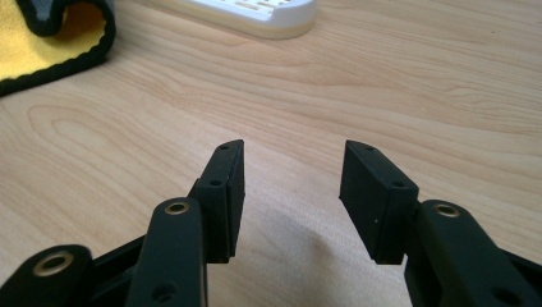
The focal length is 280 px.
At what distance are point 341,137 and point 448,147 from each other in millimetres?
59

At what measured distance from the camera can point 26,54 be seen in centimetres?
18.3

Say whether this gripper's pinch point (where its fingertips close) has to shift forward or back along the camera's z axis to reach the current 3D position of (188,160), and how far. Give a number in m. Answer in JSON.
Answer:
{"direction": "forward", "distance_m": 0.033}

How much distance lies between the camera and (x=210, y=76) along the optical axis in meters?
0.188

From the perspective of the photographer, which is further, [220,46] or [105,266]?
[220,46]

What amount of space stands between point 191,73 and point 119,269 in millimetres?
150

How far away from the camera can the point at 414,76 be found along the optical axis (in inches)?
7.60

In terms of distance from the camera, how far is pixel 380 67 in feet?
0.650

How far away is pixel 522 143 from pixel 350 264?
0.129 m

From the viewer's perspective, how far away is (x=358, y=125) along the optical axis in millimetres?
163

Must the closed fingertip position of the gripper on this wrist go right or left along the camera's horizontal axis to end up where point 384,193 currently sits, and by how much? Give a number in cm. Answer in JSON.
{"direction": "right", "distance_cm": 2.1}

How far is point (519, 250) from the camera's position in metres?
0.121

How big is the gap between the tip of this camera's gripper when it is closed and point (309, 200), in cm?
2.8

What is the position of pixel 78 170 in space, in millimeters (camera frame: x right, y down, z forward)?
(-97, 9, 140)

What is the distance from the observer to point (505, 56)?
0.210m

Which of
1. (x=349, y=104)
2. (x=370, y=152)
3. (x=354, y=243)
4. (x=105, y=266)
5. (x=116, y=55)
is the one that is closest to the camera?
(x=105, y=266)

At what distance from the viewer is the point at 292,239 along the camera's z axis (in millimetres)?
121

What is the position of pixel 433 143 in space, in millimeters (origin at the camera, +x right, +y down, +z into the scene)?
(92, -5, 156)

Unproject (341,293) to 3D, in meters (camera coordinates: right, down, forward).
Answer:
(0.028, 0.055, 0.109)

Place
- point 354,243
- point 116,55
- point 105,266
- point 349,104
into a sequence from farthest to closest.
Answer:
point 116,55 → point 349,104 → point 354,243 → point 105,266

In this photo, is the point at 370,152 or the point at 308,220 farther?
the point at 308,220

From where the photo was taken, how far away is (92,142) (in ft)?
0.494

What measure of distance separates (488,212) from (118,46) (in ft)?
0.837

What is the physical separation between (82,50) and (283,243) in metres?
0.185

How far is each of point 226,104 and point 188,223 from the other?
4.65 inches

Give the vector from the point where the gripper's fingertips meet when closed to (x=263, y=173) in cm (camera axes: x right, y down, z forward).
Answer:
(-1.2, 0.4, 2.9)

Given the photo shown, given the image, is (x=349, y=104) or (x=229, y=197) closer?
(x=229, y=197)
